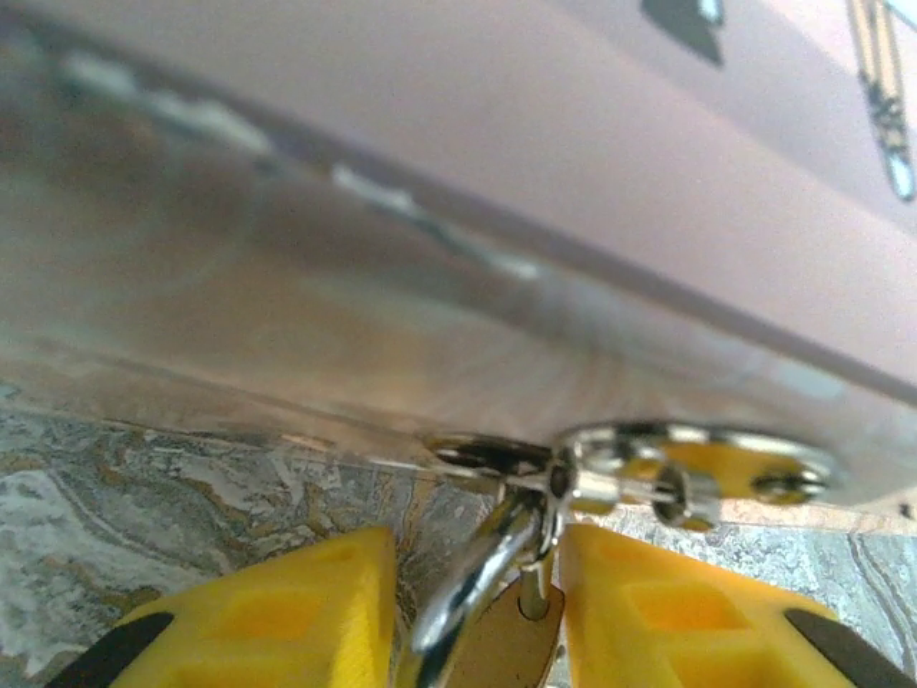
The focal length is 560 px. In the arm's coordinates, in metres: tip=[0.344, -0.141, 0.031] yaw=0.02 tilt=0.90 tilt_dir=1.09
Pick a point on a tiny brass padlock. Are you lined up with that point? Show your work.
Tiny brass padlock: pixel (505, 650)
Going straight down, the gripper lands at: (473, 556)
Error right in the image ≈ 0.010 m
Error up in the image ≈ -0.015 m
Image right, in the arm's axes = (cos(yaw), sin(yaw)) = (cos(0.02), sin(0.02)) = (1.000, 0.020)
Image up, in the arm's axes = (-sin(yaw), cos(yaw)) = (-0.020, 1.000)
Move = error right × image right + error up × image up = 0.010 × (1.000, 0.020) + (-0.015) × (-0.020, 1.000) = (0.010, -0.015) m
New position = tip + move = (0.344, -0.141) + (0.010, -0.015) = (0.354, -0.156) m
Length of the move = √(0.010² + (-0.015)²) = 0.018 m
Lined up (within 0.02 m)? 0.018 < 0.02, so yes
